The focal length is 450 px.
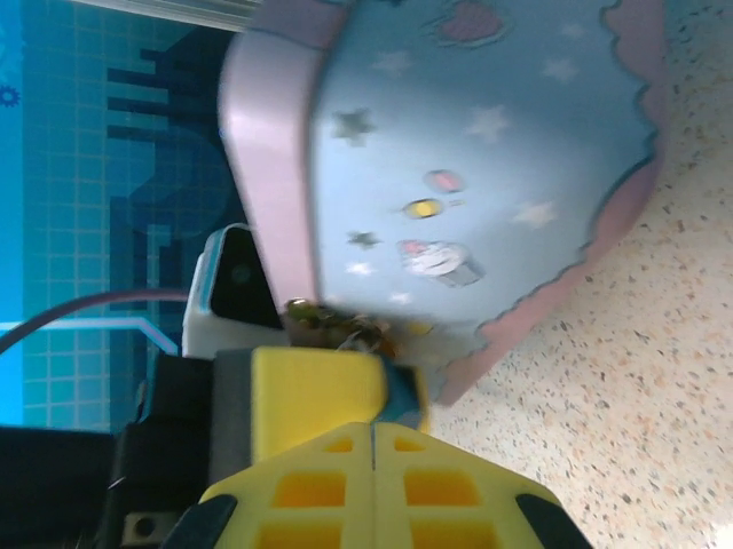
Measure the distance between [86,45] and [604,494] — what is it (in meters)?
0.83

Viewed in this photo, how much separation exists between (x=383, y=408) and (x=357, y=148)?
7.0 centimetres

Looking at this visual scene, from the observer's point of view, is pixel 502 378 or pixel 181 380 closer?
pixel 181 380

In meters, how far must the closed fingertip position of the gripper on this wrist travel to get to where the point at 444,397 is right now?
0.09

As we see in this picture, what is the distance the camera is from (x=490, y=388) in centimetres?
26.3

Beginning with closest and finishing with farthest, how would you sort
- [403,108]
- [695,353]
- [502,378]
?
[403,108]
[695,353]
[502,378]

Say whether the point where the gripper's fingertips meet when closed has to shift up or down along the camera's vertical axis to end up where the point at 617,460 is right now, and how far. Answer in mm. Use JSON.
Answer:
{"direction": "down", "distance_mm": 40}

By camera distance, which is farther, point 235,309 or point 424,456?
point 235,309

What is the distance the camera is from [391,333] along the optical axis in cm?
13.8

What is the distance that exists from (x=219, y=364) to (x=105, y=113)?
0.69m

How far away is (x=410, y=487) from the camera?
72mm

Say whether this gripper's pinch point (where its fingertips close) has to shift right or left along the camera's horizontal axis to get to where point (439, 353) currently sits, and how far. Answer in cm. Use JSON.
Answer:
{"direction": "right", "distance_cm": 2.1}

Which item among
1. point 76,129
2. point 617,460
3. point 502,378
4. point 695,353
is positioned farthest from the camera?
point 76,129

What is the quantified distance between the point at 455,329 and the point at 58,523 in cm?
17.6

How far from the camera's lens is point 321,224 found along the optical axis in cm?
9.8

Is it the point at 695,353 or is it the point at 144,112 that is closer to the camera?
the point at 695,353

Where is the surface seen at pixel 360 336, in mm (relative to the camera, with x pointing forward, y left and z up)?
(137, 2, -18)

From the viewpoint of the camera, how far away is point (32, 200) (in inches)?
25.31

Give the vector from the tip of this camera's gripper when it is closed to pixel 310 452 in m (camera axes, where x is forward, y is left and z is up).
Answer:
(-0.017, 0.011, 0.005)

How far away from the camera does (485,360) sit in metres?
0.14

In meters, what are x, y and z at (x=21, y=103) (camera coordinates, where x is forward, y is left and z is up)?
(0.636, 0.498, 0.252)

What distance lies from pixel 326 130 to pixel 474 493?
0.06 metres

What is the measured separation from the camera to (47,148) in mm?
648

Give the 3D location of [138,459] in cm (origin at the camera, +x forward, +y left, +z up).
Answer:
(14.8, 7.7, -6.0)

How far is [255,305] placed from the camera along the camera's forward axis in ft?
0.64

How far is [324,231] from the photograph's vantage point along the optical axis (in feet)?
0.33
